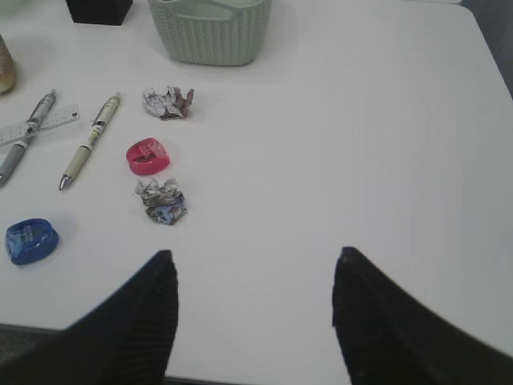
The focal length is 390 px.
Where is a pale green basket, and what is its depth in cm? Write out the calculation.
Location: (212, 32)
Edges: (158, 32), (264, 32)
Size in the image = 264 - 158 = 106 px
True size ≈ 13.5 cm
Distance from the camera = focal length * true size / size in the image = 390 * 13.5 / 106 = 49.7 cm
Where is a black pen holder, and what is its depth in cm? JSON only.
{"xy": [109, 12], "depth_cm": 57.3}
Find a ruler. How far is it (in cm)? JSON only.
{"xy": [14, 132], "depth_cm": 43.7}
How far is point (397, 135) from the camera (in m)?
0.459
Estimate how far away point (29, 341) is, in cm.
32.9
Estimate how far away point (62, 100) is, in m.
0.485
